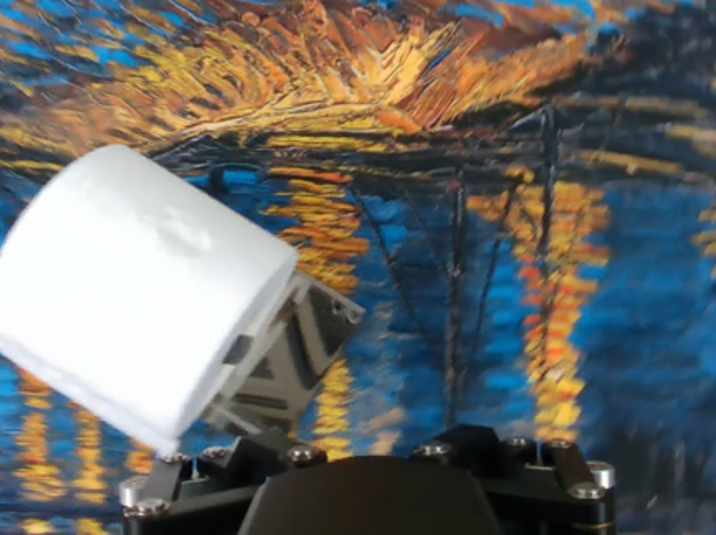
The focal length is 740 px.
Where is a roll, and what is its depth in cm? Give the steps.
Position in the image: (138, 276)
Edge pixels: (17, 219), (226, 351)
Span in pixels = √((226 - 17)² + (351 - 219)²) = 247 px
Physical span ≈ 11.1 cm
Depth = focal length × physical span / span in pixels = 740 × 11.1 / 247 = 33.3 cm
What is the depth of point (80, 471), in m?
0.46
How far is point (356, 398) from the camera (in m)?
0.45
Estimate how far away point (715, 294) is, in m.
0.43
